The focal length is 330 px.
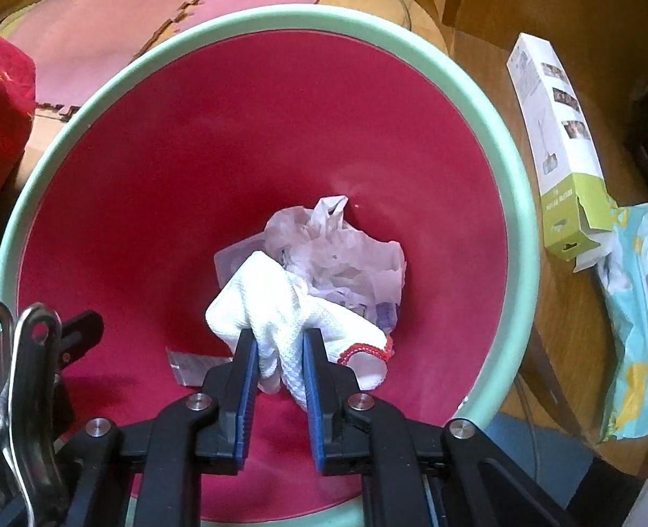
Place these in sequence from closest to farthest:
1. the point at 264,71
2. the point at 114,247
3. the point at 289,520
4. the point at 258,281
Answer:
1. the point at 289,520
2. the point at 258,281
3. the point at 264,71
4. the point at 114,247

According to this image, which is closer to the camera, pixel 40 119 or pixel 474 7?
pixel 474 7

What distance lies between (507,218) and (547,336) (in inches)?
6.87

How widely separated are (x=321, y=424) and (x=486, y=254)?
0.099 meters

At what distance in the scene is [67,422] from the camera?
0.077 m

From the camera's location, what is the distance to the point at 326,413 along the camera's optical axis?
79 millimetres

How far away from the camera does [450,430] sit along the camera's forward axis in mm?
73

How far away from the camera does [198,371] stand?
9.71 inches

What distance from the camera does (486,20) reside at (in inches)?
10.46

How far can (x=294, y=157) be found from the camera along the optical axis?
0.231 metres

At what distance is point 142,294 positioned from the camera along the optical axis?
0.229 m

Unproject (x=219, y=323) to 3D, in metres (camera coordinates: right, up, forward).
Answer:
(-0.043, -0.025, 0.130)

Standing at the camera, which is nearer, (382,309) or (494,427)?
(382,309)

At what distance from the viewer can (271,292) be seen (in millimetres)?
125

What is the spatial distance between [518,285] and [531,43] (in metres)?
0.297

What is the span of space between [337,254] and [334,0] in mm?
539

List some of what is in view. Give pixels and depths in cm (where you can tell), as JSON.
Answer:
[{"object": "tissue pack", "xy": [637, 323]}, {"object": "wooden tabletop", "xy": [568, 350]}, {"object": "open carton", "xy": [556, 146], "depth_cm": 21.4}, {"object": "red cuff", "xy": [366, 348], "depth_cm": 12.7}]

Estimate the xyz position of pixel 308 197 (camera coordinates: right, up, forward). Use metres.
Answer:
(-0.013, 0.055, 0.271)
